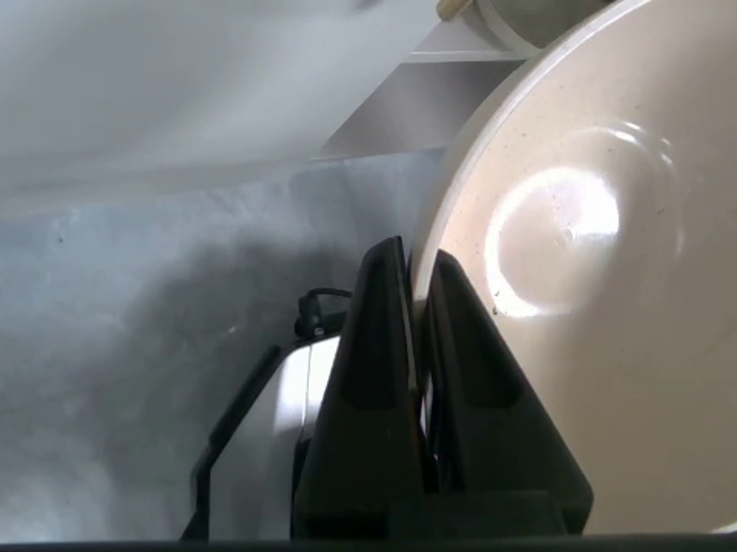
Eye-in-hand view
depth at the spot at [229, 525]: 49.8cm.
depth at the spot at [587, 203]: 15.6cm.
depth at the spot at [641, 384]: 15.8cm.
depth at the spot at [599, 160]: 15.1cm.
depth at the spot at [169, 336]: 69.4cm.
